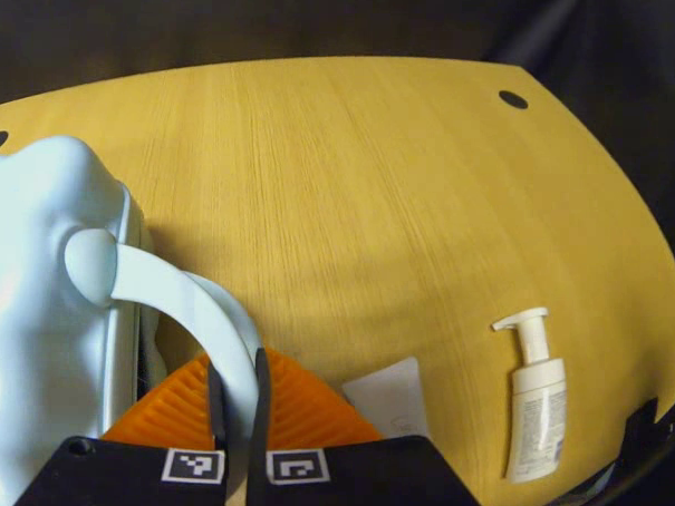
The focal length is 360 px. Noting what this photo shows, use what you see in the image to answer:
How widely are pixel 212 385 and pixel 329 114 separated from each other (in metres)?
0.348

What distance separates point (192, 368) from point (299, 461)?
68mm

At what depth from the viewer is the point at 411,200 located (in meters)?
0.311

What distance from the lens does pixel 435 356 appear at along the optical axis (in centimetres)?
23.9

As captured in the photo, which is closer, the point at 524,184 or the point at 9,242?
the point at 9,242

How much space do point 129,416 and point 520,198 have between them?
36.6cm

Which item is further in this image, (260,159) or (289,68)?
(289,68)

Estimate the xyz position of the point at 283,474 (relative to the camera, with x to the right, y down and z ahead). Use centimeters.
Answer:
(-0.8, 5.9, 6.8)

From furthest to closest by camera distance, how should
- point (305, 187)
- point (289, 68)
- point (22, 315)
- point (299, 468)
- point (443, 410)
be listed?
point (289, 68), point (305, 187), point (443, 410), point (22, 315), point (299, 468)

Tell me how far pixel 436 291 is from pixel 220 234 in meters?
0.176

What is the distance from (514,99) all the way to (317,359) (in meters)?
0.484

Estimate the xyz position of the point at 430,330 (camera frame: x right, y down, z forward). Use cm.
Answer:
(6.9, 6.4, 24.8)

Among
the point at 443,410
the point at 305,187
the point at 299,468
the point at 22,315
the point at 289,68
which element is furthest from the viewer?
the point at 289,68

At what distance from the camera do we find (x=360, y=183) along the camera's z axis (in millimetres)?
317

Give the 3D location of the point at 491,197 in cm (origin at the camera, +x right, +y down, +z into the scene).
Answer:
(15.3, -5.4, 32.5)

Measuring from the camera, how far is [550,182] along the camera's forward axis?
35.0 cm

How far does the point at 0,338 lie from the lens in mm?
85

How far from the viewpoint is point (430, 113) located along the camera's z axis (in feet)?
1.291

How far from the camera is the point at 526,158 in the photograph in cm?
36.6

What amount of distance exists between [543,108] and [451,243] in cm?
36.1

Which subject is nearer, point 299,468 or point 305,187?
point 299,468

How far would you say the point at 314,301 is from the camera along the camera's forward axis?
9.80 inches

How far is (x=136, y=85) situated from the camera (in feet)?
1.264
